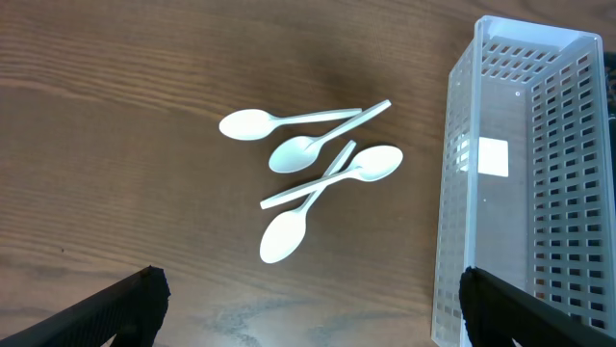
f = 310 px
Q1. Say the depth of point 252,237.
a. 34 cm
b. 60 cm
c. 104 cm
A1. a

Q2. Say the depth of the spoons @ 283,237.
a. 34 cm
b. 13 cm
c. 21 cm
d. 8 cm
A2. a

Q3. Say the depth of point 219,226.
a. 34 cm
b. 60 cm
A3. a

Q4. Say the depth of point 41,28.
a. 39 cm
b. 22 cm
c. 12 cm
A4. a

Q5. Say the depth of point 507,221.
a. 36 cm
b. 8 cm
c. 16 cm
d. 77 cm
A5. a

